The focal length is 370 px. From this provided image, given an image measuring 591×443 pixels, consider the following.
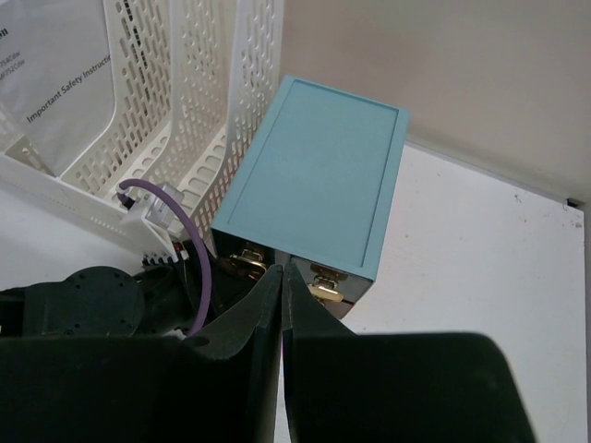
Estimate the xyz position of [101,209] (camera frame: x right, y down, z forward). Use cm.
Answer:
(-24.5, -1.9, 45.2)

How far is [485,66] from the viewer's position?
479 millimetres

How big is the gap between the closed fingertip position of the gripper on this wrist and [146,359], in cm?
11.7

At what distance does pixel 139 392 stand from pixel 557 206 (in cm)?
70.0

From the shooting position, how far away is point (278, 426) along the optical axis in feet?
0.224

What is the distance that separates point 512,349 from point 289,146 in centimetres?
38.0

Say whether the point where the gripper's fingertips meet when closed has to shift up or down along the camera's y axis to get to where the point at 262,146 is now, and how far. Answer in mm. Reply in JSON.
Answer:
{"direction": "up", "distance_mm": 104}

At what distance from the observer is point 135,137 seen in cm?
52.1

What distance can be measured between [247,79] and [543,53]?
1.185ft

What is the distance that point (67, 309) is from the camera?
0.788 ft

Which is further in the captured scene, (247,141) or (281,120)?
(247,141)

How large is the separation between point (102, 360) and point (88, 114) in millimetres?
471

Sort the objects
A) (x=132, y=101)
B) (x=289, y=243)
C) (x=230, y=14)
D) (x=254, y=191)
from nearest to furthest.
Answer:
(x=289, y=243)
(x=254, y=191)
(x=230, y=14)
(x=132, y=101)

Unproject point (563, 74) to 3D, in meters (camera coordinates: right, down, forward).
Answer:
(0.333, -0.188, 0.451)

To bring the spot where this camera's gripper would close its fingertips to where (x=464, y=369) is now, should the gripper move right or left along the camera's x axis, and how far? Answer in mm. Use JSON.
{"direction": "right", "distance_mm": 20}

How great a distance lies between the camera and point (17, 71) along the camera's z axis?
1.053ft

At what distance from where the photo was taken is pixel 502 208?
0.567 meters

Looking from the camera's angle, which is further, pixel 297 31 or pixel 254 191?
pixel 297 31

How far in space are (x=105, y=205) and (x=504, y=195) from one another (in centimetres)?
58.0

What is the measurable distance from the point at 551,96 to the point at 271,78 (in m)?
0.373

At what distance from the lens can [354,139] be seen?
0.414 m

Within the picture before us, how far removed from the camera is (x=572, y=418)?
429 mm

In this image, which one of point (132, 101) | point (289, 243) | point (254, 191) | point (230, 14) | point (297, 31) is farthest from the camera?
point (297, 31)

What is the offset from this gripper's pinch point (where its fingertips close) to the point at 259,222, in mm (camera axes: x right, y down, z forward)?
(-31, -21, 203)

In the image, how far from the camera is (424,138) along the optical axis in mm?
611

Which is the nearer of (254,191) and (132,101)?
(254,191)

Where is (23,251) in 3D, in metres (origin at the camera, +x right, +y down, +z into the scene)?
(-0.353, 0.035, 0.465)
